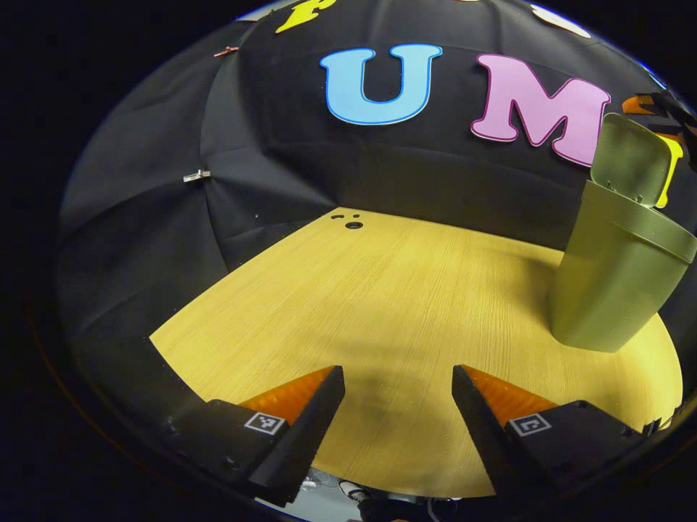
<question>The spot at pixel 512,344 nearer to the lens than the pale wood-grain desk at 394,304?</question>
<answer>yes</answer>
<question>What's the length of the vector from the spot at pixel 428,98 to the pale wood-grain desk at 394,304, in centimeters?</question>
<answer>54.6 centimeters</answer>
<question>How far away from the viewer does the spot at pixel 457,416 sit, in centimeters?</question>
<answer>19.9 centimeters</answer>
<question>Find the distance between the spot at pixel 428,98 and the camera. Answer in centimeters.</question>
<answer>40.6 centimeters</answer>
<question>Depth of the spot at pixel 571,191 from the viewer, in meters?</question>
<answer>0.343 meters</answer>
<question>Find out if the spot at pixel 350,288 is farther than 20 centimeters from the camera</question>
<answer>yes</answer>
